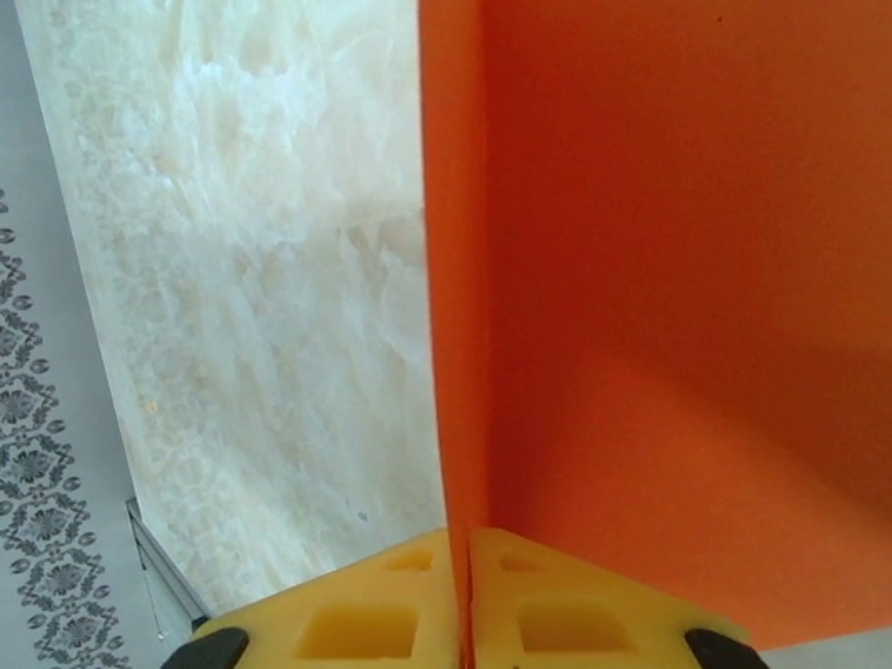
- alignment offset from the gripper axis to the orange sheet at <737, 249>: right: 0.04 meters and up: 0.04 meters
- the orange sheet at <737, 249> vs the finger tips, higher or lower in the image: higher
